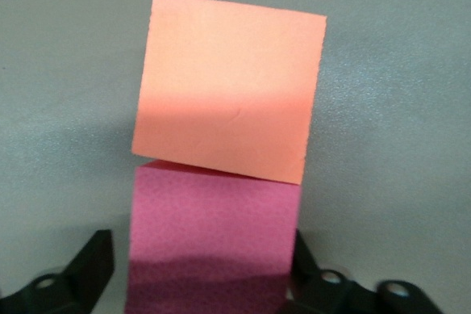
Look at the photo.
Q1. Taking image rows numbered from the bottom, is the row of the pink block at (214, 232) minus the row of the orange block at (231, 68) positive or negative?
A1. negative

Q2. Scanning this photo from top to bottom, which do you reach first, the pink block at (214, 232) or the orange block at (231, 68)?
A2. the orange block

